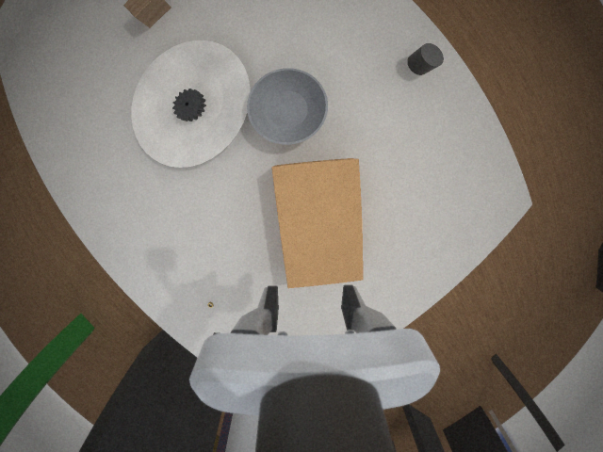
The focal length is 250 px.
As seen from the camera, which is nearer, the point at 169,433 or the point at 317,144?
the point at 317,144

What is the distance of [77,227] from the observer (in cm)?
37.1

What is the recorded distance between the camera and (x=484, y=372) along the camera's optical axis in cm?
144.2

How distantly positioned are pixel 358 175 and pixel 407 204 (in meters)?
0.12

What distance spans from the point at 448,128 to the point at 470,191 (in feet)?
0.39

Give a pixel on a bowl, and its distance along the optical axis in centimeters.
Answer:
(287, 105), 32.3 centimeters

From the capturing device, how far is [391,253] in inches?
15.50

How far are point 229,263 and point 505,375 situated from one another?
2106mm

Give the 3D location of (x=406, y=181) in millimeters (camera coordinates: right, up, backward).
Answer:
(164, 70, -360)

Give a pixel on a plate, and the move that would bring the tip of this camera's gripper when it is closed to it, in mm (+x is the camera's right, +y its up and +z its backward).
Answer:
(215, 87), offset (-133, 255, -140)

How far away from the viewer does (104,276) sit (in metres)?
1.12

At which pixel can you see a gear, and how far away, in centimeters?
[189, 104], 30.1 centimeters

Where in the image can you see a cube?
(147, 10)

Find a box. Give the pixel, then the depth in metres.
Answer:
[319, 221], 0.324 metres

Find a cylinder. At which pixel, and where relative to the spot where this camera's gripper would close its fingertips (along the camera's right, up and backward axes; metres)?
(425,59), offset (0.166, 0.282, -0.089)

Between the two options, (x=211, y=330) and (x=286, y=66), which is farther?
(x=211, y=330)

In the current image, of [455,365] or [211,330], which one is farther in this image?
[455,365]

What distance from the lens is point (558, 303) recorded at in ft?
4.25

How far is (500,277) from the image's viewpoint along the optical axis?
3.819 feet

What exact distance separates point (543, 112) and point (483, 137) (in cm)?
136.5

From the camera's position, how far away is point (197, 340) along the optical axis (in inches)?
17.46

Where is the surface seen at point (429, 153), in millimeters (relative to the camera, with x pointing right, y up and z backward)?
(203, 114, -347)

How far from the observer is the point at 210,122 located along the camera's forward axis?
327mm
